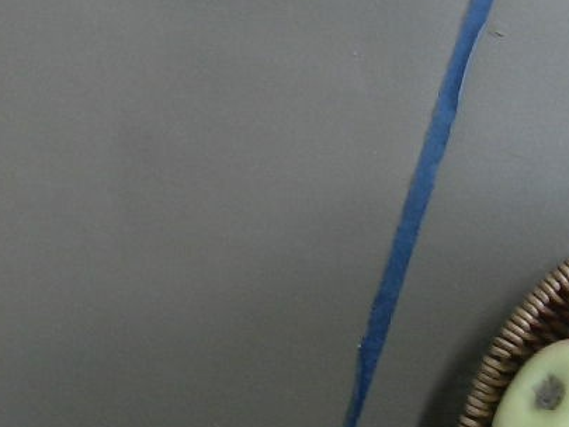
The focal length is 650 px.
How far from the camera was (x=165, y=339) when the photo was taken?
299mm

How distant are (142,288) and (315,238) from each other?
0.268 feet

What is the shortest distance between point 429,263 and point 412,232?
0.02m

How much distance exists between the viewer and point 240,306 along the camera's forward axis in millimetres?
296

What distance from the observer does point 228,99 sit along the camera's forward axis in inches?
11.65

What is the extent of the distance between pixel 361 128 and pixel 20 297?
173 mm

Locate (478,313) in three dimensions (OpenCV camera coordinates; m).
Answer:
(0.087, 0.045, 0.288)

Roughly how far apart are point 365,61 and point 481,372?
143 mm

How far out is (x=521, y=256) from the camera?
0.29 meters

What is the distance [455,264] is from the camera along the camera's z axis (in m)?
0.29

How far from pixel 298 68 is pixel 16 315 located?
0.17 meters

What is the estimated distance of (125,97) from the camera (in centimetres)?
29.9

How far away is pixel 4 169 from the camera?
30.3cm

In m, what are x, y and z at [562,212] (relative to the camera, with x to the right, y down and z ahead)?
(0.125, 0.000, 0.286)

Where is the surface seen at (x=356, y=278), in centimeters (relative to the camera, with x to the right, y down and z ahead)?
(3.2, 3.0, 29.2)

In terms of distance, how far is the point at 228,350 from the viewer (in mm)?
297

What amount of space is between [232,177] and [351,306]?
80 mm

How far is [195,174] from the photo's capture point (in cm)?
29.7
